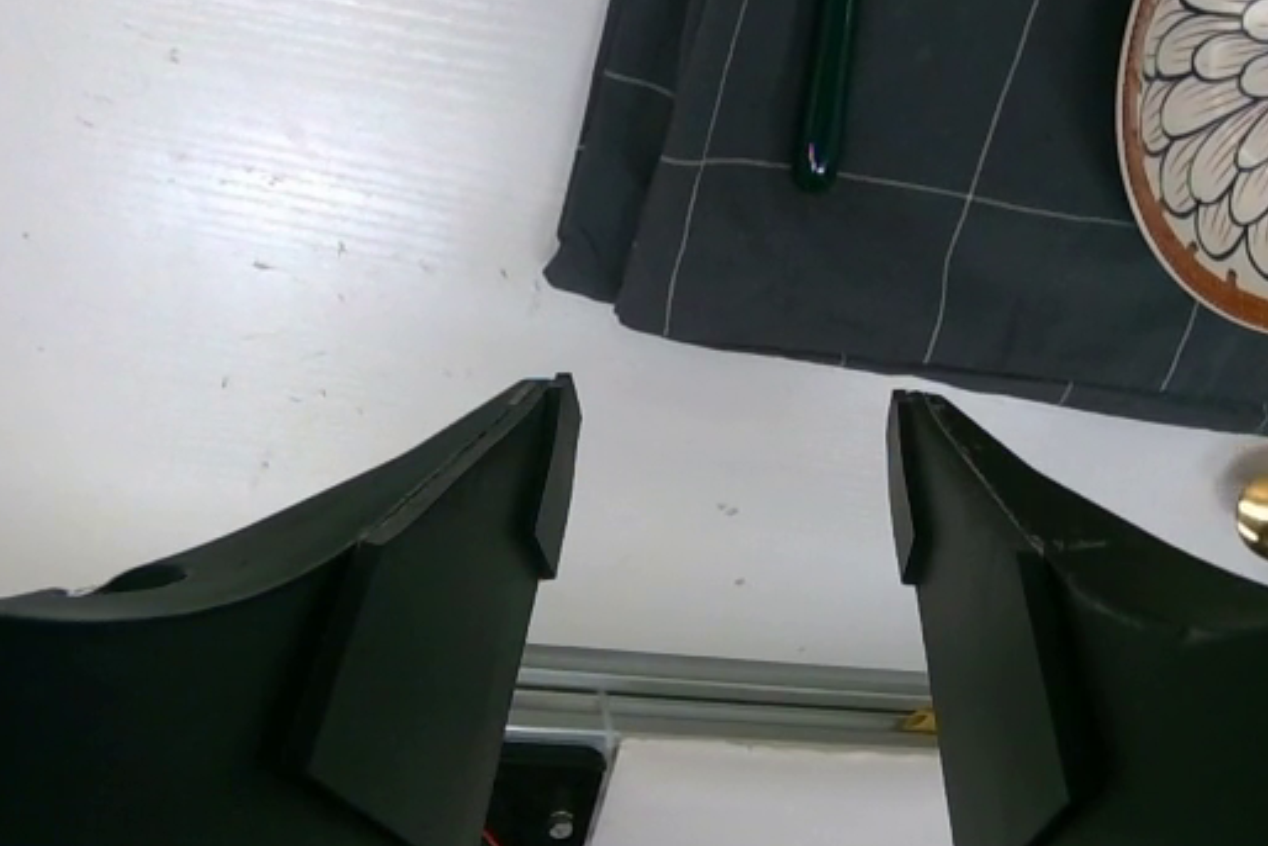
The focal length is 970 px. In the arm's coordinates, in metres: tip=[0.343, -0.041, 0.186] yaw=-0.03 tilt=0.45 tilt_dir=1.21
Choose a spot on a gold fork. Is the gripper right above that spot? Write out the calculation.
Gold fork: at (822, 129)
Where the gripper would land: (665, 124)
Offset right in the image ≈ 0.049 m
Offset up in the image ≈ -0.006 m
Image right, in the arm's axes = (cos(yaw), sin(yaw)) = (cos(-0.03), sin(-0.03)) = (1.000, -0.030)
Image up, in the arm's axes = (-sin(yaw), cos(yaw)) = (0.030, 1.000)
Move = offset right * image right + offset up * image up = 0.049 * (1.000, -0.030) + (-0.006) * (0.030, 1.000) = (0.049, -0.007) m
New position = tip + move = (0.343, -0.041) + (0.049, -0.007) = (0.392, -0.048) m
Distance to move = sqrt(0.049^2 + (-0.007)^2) = 0.049 m
Lined up (within 0.02 m)? 0.049 >= 0.02, so no
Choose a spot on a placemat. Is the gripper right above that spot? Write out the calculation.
Placemat: at (975, 255)
Where the gripper would land: (665, 124)
Offset right in the image ≈ 0.107 m
Offset up in the image ≈ -0.054 m
Image right, in the arm's axes = (cos(yaw), sin(yaw)) = (cos(-0.03), sin(-0.03)) = (1.000, -0.030)
Image up, in the arm's axes = (-sin(yaw), cos(yaw)) = (0.030, 1.000)
Move = offset right * image right + offset up * image up = 0.107 * (1.000, -0.030) + (-0.054) * (0.030, 1.000) = (0.105, -0.057) m
New position = tip + move = (0.343, -0.041) + (0.105, -0.057) = (0.448, -0.098) m
Distance to move = sqrt(0.105^2 + (-0.057)^2) = 0.119 m
Lined up (within 0.02 m)? 0.119 >= 0.02, so no
